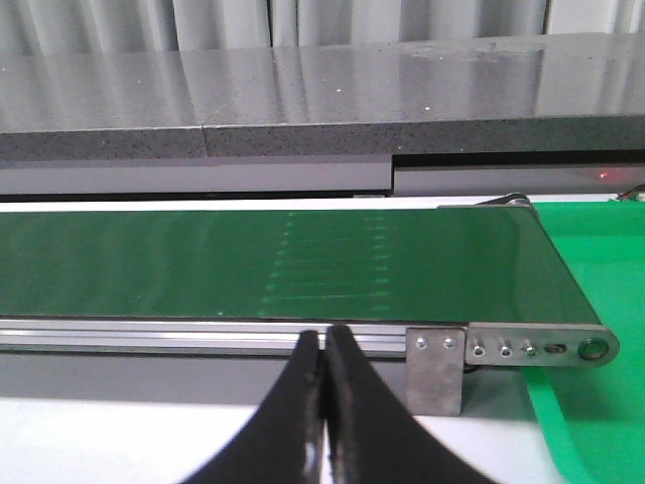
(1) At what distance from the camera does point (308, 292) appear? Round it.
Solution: 32cm.
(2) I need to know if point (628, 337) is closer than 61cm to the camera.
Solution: Yes.
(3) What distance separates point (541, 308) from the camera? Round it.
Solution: 29cm.
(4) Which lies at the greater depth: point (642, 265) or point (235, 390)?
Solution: Point (642, 265).
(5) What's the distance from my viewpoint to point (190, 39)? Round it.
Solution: 115cm.
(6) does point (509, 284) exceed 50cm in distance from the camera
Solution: No.
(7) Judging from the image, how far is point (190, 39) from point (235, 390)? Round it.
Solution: 100cm.
